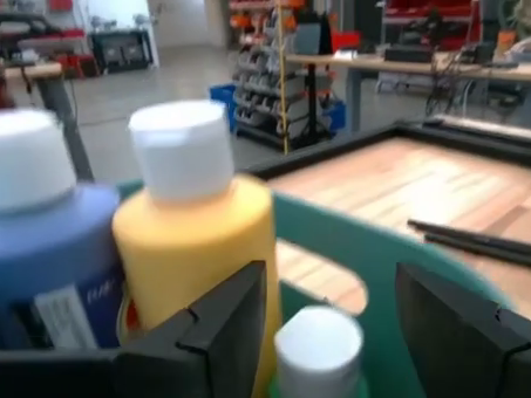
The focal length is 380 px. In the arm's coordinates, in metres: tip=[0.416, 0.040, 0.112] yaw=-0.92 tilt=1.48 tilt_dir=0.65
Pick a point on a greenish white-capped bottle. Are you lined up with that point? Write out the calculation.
Greenish white-capped bottle: pixel (319, 344)
Where the gripper would land if lowered straight down: (330, 328)
Error right in the image ≈ -0.004 m
Error up in the image ≈ -0.007 m
Image right, in the arm's axes = (cos(yaw), sin(yaw)) = (cos(-0.92), sin(-0.92)) = (0.606, -0.796)
Image up, in the arm's axes = (-sin(yaw), cos(yaw)) = (0.796, 0.606)
Move = error right · image right + error up · image up = -0.004 · (0.606, -0.796) + (-0.007) · (0.796, 0.606) = (-0.008, -0.001) m
New position = tip + move = (0.416, 0.040) + (-0.008, -0.001) = (0.408, 0.039) m
Length of the move = √((-0.008)² + (-0.001)²) = 0.008 m
Lined up (within 0.02 m)? 0.008 < 0.02, so yes
